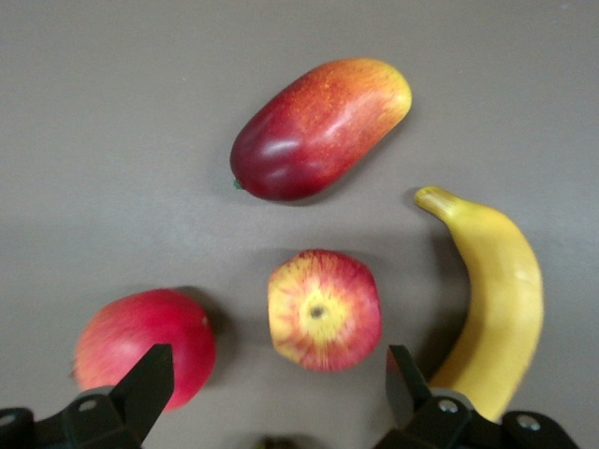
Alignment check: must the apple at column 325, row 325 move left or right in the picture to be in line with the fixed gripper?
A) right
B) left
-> B)
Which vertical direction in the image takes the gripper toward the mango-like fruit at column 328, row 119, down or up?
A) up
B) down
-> A)
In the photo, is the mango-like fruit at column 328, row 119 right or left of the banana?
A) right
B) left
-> B)
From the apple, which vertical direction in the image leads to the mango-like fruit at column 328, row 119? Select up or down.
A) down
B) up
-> B)
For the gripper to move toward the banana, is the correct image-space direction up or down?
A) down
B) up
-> A)
